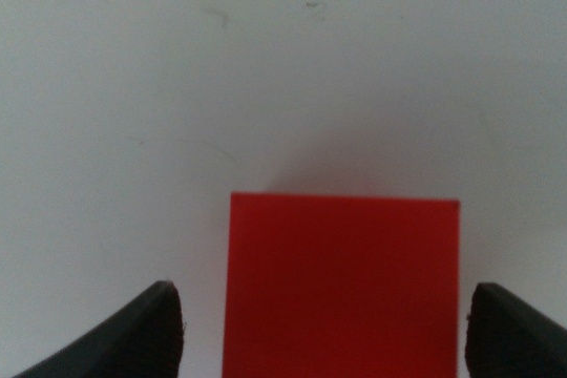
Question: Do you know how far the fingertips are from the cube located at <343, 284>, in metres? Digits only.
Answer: 0.016

